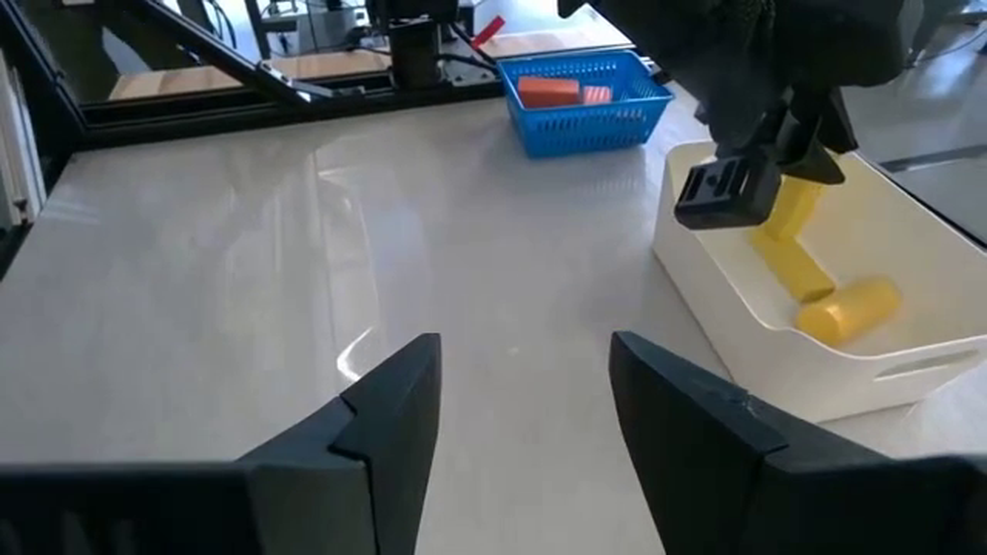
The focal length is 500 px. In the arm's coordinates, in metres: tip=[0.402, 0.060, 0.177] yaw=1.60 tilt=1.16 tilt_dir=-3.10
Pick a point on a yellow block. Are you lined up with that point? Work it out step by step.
Yellow block: at (796, 216)
Going straight down, the gripper lands: below the picture
Gap right in the picture ≈ 0.210 m
Gap up in the picture ≈ 0.226 m
Picture right, in the arm's axes = (cos(yaw), sin(yaw)) = (cos(1.60), sin(1.60)) = (-0.029, 1.000)
Picture up, in the arm's axes = (-sin(yaw), cos(yaw)) = (-1.000, -0.029)
Move = gap right × picture right + gap up × picture up = 0.210 × (-0.029, 1.000) + 0.226 × (-1.000, -0.029) = (-0.232, 0.203) m
New position = tip + move = (0.402, 0.060) + (-0.232, 0.203) = (0.170, 0.263) m
Distance to move = √((-0.232)² + 0.203²) = 0.308 m
Lined up (within 0.02 m)? 0.308 ≥ 0.02, so no
